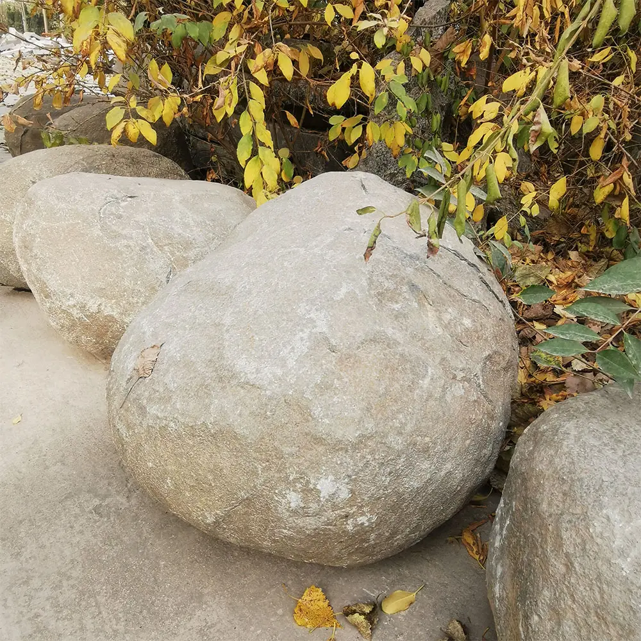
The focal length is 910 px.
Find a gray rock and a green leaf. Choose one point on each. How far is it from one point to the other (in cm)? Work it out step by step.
Gray rock: pixel (319, 381), depth ≈ 117.7 cm
Green leaf: pixel (598, 309), depth ≈ 114.2 cm
Offset in the image plane ≈ 36.0 cm
Depth offset = 117.7 − 114.2 = 3.5 cm
Total distance = √(offset in the image plane² + depth offset²) = √(36.0² + 3.5²) = 36.2 cm
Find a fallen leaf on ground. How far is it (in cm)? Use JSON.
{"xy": [315, 610], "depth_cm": 124.9}
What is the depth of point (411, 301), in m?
1.27
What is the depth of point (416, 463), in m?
1.19
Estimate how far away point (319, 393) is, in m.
1.17
